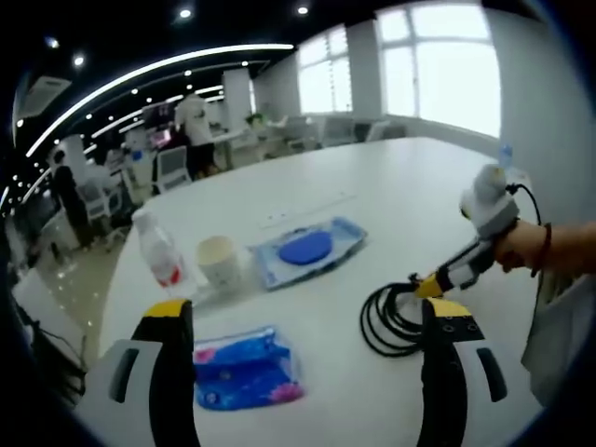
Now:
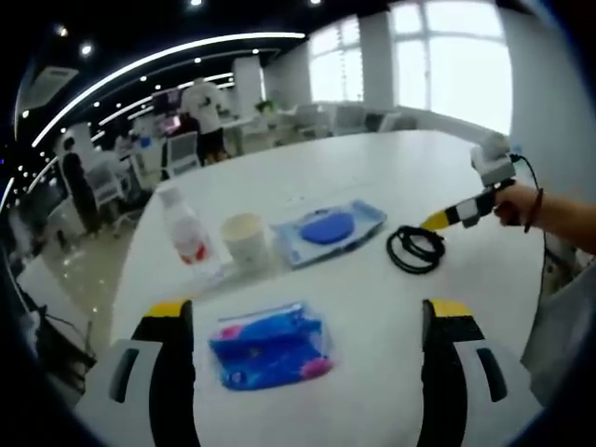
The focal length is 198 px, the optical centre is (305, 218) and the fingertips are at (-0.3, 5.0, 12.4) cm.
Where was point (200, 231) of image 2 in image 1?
[174, 256]
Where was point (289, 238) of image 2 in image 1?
[265, 259]
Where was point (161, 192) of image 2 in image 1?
[136, 217]
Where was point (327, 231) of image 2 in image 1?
[304, 251]
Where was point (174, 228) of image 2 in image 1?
[149, 253]
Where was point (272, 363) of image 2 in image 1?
[244, 386]
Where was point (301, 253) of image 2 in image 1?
[277, 275]
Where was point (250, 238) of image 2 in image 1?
[222, 262]
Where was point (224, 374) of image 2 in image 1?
[199, 394]
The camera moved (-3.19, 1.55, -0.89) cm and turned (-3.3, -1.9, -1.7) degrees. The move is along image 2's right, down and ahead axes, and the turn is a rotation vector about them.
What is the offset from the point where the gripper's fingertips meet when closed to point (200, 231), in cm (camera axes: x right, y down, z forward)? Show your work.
Same point in image 1: (174, 256)
Lens distortion: too large to triangulate
Estimated depth: about 24.6 cm
Right of the camera: about -14.5 cm
Down from the camera: about 1.8 cm
From the fingertips = (right, down, depth) - fingertips = (-14.5, 1.8, 24.6) - (-0.3, 5.0, 12.4) = (-14.2, -3.2, 12.2) cm
Between the fingers? no
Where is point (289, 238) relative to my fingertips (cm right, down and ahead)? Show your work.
Same point in image 1: (265, 259)
Lens distortion: small
Without the rotation = (265, 259) rotated by (3.3, 1.9, 1.7) degrees = (271, 246)
Disparity in x = 271 - 289 = -18 px
Pixels from centre = 271 - 305 = -34 px
Depth = (focal length * move right - pixels from centre * move ahead) / disparity = (198 * (-3.19) - (-34) * (-0.89)) / (-18) = (-631.62 - 30.26) / (-18) = -661.88 / (-18) = 36.8 cm
Right of the camera: about -3.1 cm
Down from the camera: about 3.8 cm
From the fingertips = (right, down, depth) - fingertips = (-3.1, 3.8, 36.8) - (-0.3, 5.0, 12.4) = (-2.8, -1.2, 24.4) cm
Between the fingers? no
